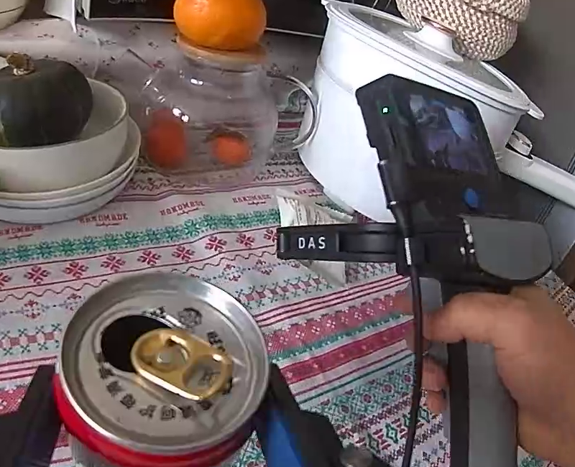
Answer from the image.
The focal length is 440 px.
- I want the one farther from the camera, pixel (361,386) or the opened red drink can seen at (164,395).
= pixel (361,386)
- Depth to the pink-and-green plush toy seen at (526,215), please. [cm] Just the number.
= no pink-and-green plush toy in this image
- What distance separates pixel (387,199) from the camera, in cm? Just the number.
= 20.4
